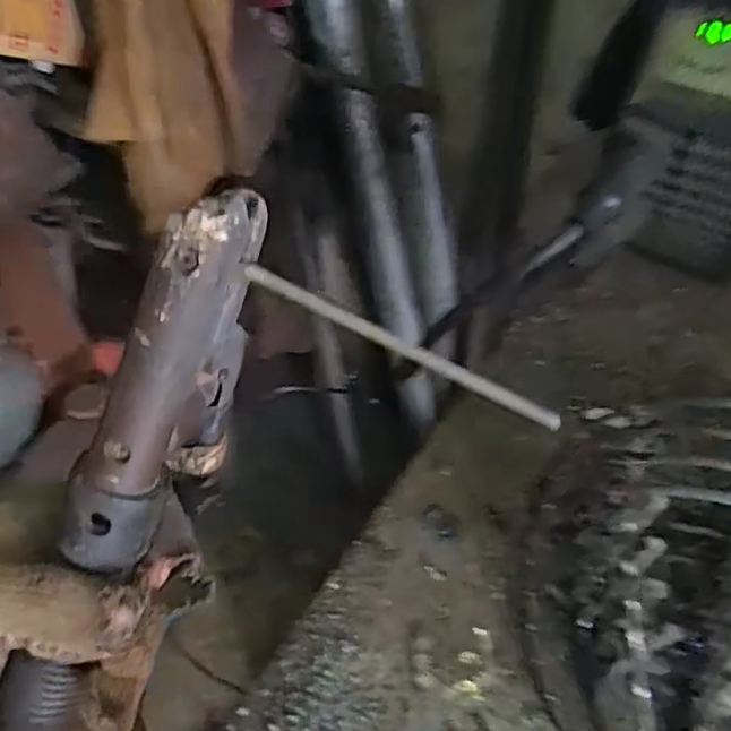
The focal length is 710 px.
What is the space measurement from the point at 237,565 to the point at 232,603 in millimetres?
76

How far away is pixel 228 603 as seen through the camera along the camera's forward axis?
4.415ft

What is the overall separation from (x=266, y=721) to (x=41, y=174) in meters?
0.79

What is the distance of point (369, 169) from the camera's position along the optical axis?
1168 mm

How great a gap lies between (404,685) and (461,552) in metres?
0.09

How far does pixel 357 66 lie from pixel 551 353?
2.327 ft

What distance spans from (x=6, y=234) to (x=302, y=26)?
1.835ft

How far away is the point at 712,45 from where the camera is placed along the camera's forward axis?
20.13 inches

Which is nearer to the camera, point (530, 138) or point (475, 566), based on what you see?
point (475, 566)

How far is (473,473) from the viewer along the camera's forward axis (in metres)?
0.46

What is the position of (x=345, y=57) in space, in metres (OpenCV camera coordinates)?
(-0.030, -0.465, 1.066)

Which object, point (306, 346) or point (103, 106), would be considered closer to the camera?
point (103, 106)

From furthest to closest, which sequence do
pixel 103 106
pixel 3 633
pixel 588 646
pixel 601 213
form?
1. pixel 103 106
2. pixel 601 213
3. pixel 588 646
4. pixel 3 633

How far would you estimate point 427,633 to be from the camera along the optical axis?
0.39m

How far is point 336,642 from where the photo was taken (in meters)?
0.38

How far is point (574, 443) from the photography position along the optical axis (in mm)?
477

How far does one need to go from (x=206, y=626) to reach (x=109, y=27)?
1019mm

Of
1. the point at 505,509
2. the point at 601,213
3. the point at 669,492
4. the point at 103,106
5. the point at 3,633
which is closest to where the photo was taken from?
the point at 3,633

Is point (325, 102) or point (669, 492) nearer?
point (669, 492)

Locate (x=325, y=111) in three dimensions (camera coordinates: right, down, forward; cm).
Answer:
(-6.3, -40.1, 111.4)

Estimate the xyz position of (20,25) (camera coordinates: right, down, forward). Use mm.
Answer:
(-411, -405, 842)

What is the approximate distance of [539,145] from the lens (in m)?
1.11

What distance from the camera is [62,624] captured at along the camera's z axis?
0.24m
